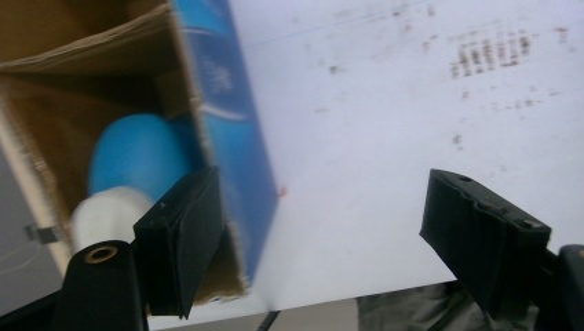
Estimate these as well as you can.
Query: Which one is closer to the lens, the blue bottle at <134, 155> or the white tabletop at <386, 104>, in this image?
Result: the blue bottle
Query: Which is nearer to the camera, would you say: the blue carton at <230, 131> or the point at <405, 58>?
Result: the blue carton at <230, 131>
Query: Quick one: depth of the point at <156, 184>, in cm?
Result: 14.5 centimeters
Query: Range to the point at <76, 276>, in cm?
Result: 5.8 centimeters
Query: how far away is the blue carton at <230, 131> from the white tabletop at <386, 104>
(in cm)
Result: 17.6 centimeters
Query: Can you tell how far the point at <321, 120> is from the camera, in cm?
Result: 30.4 centimeters
